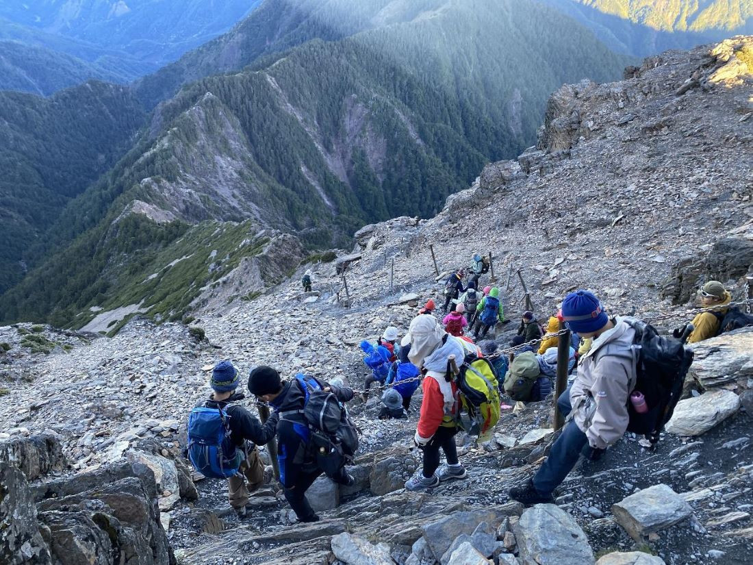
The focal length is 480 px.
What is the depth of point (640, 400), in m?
3.93
